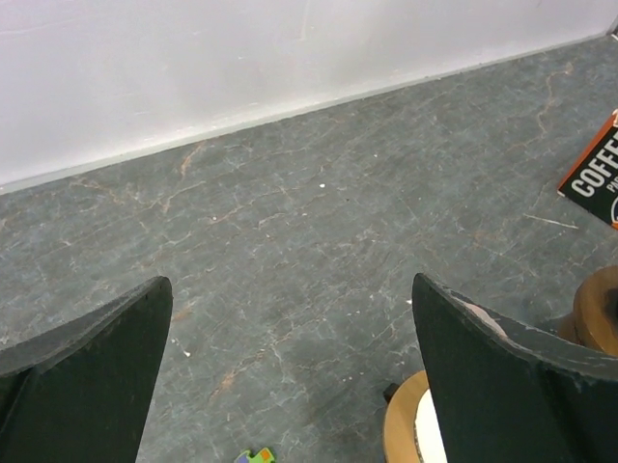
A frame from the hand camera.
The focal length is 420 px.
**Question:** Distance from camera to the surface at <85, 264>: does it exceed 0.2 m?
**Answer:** yes

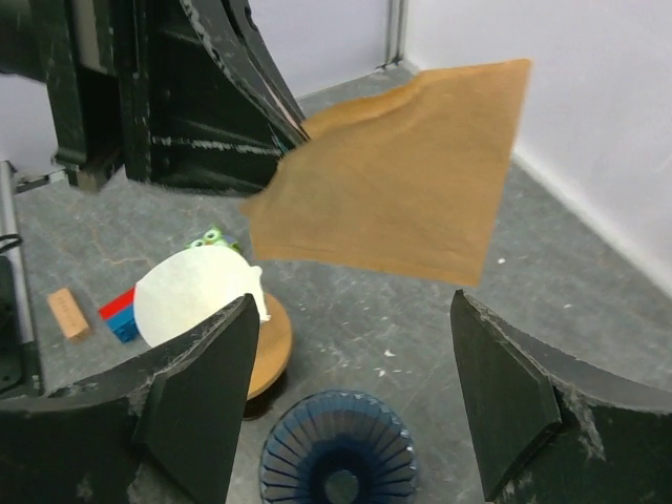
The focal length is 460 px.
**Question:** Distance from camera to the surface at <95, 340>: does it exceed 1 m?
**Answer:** no

